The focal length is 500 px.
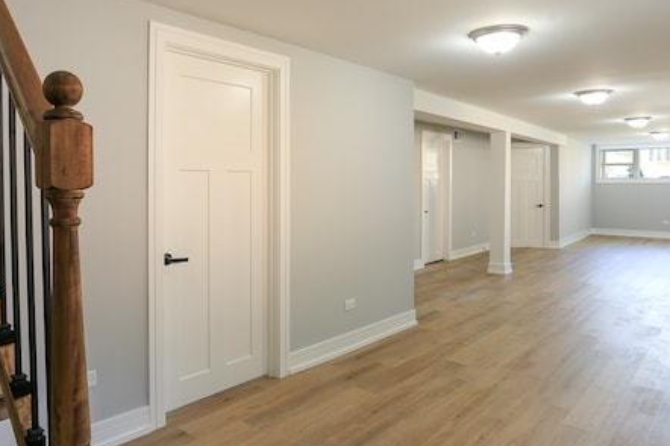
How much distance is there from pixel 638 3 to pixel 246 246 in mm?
2796

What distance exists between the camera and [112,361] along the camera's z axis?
265 centimetres

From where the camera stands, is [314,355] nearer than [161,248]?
No

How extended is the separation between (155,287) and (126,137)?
0.86 metres

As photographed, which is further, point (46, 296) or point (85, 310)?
point (85, 310)

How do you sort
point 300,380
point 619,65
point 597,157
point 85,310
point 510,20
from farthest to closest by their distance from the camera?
1. point 597,157
2. point 619,65
3. point 300,380
4. point 510,20
5. point 85,310

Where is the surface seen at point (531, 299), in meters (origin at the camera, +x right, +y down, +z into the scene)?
(2.34, 0.90, 6.17)

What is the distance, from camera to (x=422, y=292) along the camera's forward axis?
6.45 m

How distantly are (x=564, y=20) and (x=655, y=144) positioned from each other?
36.6ft

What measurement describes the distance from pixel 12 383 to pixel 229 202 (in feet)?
7.29

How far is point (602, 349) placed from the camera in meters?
4.39

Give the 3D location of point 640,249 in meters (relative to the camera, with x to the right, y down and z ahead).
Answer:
(6.27, 0.52, 10.66)

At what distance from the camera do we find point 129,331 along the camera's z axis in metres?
2.71

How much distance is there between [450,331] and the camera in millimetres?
4840

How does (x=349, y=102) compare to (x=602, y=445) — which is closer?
(x=602, y=445)

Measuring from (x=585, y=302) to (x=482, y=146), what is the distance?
4.66 metres

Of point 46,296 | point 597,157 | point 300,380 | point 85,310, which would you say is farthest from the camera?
point 597,157

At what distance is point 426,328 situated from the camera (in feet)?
16.1

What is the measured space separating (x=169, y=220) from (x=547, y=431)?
2.51 metres

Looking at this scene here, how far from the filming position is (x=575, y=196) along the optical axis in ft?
38.6

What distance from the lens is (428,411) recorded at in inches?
125

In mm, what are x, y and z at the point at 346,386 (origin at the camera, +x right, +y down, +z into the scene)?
(71, 1122, 3531)

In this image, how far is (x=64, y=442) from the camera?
1.02m
